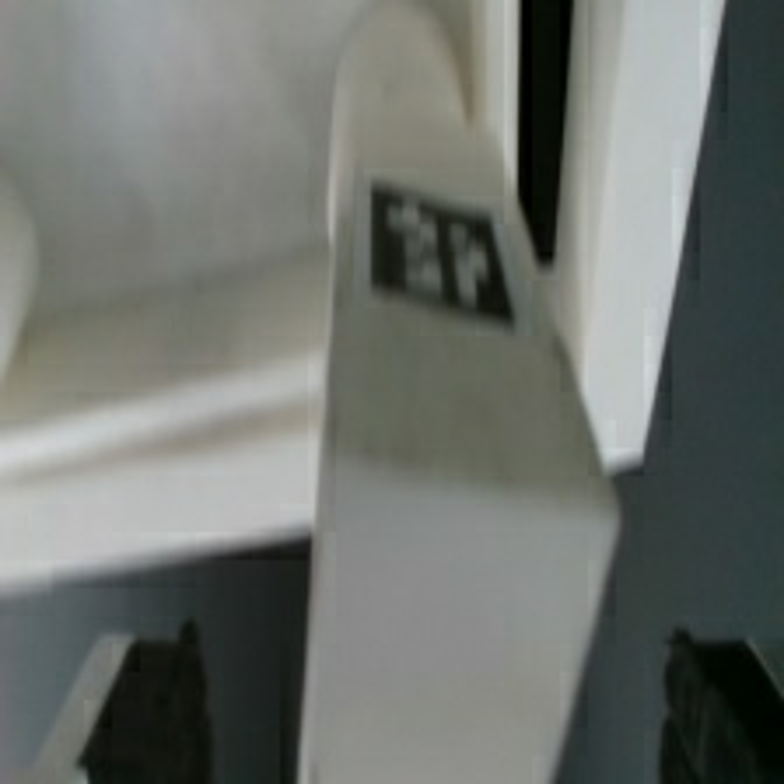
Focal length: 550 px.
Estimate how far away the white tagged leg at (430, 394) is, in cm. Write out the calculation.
Physical size ≈ 3.0 cm
Endpoints: (330, 390), (578, 402)
Size in the image = √((578 - 330)² + (402 - 390)²) = 248 px
Depth = focal length × physical size / size in the image = 550 × 3.0 / 248 = 6.7 cm
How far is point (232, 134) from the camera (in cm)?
14.7
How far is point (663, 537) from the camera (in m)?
0.220
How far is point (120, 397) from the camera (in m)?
0.151
